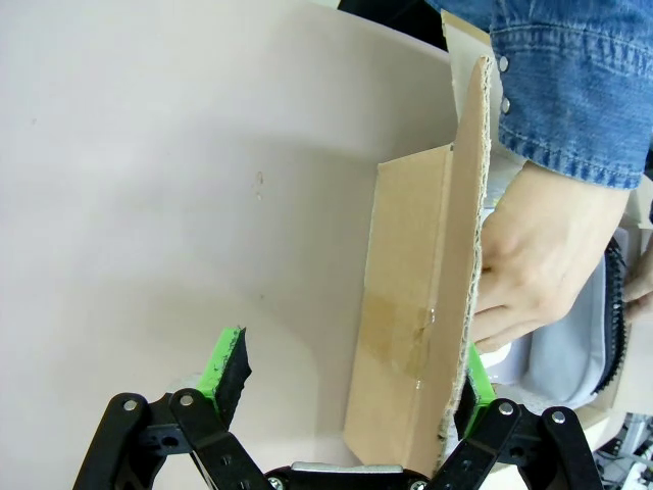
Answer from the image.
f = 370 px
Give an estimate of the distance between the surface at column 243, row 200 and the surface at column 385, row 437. 211 mm
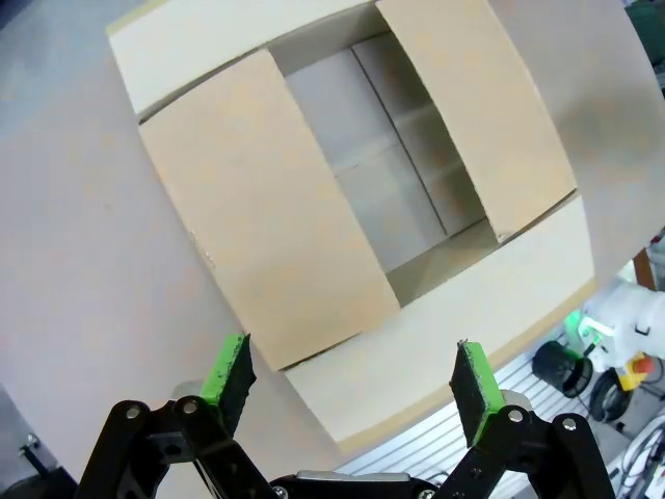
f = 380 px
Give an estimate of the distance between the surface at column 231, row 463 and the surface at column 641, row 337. 703 mm
